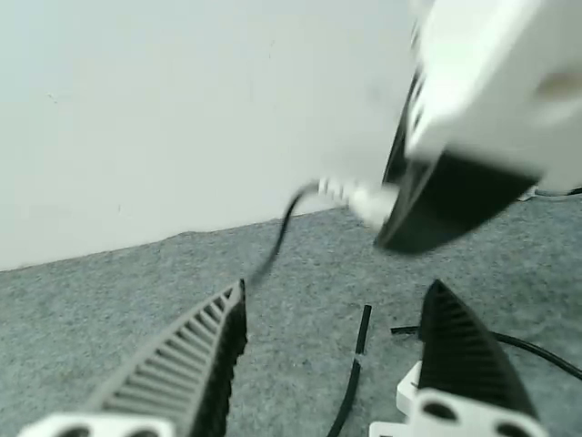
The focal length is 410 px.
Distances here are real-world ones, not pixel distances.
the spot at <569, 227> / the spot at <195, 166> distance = 38.9 cm.
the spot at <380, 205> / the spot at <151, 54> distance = 32.7 cm.
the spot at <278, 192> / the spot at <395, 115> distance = 15.5 cm.
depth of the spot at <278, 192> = 47.6 cm.
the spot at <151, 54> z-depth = 39.5 cm.
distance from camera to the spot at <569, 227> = 40.9 cm.
